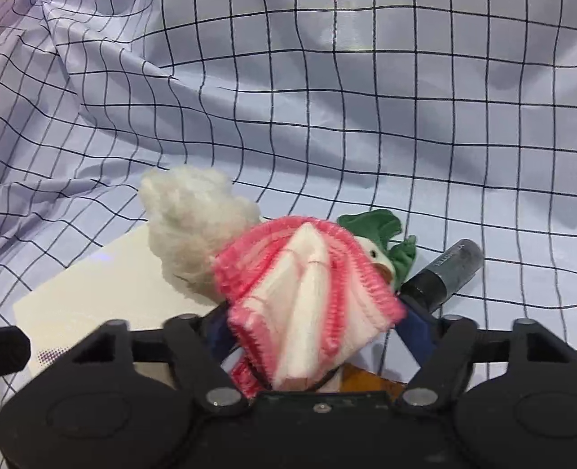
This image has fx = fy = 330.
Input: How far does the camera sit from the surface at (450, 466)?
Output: Roughly 3.8 centimeters.
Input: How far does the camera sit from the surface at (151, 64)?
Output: Roughly 29.0 centimeters.
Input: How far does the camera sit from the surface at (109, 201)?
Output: Roughly 32.6 centimeters.
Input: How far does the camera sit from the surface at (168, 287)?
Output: Roughly 17.9 centimeters.
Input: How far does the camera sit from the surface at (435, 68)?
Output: Roughly 24.0 centimeters.
